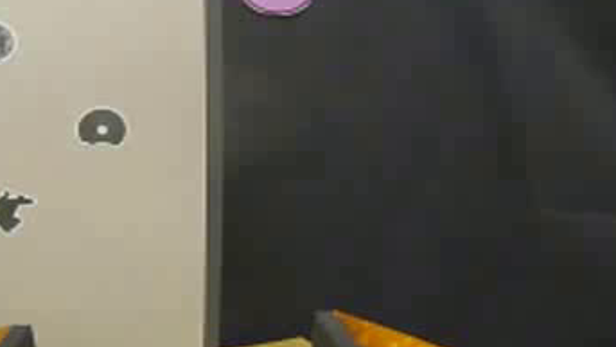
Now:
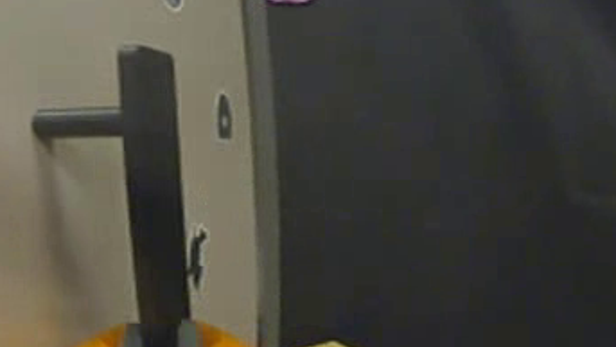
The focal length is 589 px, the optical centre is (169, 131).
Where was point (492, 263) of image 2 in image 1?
[461, 270]
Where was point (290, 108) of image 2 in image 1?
[269, 115]
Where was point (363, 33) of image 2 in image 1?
[351, 45]
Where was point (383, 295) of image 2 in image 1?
[351, 294]
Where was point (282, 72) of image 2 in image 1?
[265, 81]
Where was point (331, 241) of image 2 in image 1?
[302, 241]
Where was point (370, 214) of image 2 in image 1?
[342, 217]
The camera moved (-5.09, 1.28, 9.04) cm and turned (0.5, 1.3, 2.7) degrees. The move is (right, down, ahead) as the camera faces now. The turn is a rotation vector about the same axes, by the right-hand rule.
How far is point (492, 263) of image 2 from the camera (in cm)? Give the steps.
In image 1: (461, 270)
Lens distortion: too large to triangulate
Depth ≈ 116.1 cm
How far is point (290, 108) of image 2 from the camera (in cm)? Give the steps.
In image 1: (269, 115)
Lens distortion: small
Without the rotation = (269, 115) rotated by (-0.5, -1.3, -2.7) degrees = (255, 116)
Disparity in x = 255 - 290 = -35 px
Pixels from centre = 255 - 169 = 86 px
Depth = (focal length * move right - pixels from centre * move ahead) / disparity = (589 * (-5.09) - 86 * 9.04) / (-35) = (-2998.01 - 777.44) / (-35) = -3775.45 / (-35) = 107.9 cm
